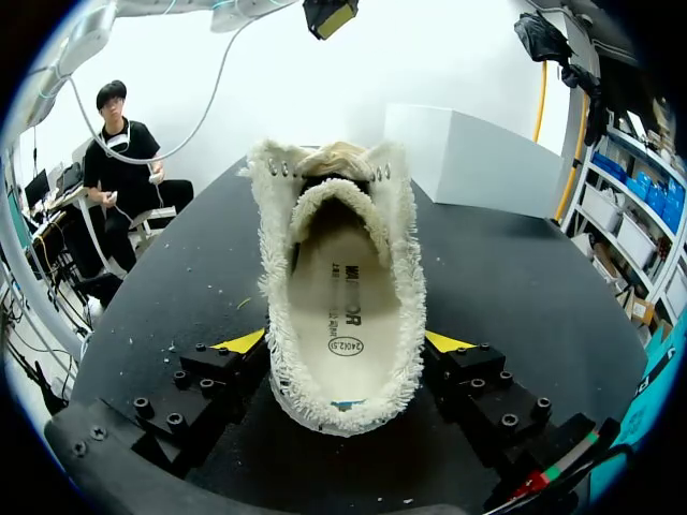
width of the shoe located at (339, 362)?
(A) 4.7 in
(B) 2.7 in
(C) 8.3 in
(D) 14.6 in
(B)
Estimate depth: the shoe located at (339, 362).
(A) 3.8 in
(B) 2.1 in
(A)
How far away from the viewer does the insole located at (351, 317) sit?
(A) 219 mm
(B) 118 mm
(B)
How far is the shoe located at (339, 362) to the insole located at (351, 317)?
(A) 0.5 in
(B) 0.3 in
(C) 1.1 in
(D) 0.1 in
(C)
